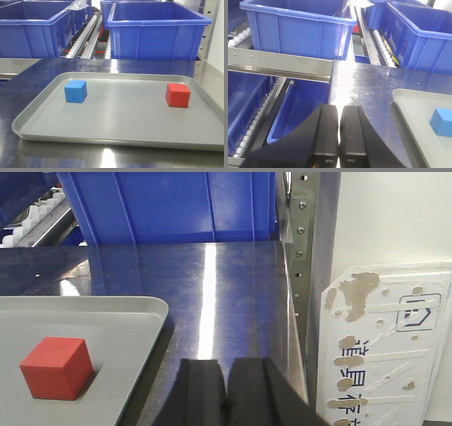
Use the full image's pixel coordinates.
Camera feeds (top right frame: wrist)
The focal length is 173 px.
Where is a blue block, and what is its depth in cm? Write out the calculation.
Position in the image: (442, 121)
Edge pixels: (440, 108), (440, 135)
Size in pixels = 135 − 108 = 27 px
Physical size ≈ 4.7 cm
Distance from the camera = focal length × physical size / size in pixels = 173 × 4.7 / 27 = 30.1 cm
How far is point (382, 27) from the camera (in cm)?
88.7
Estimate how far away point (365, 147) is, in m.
0.081
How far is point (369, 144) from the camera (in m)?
0.081
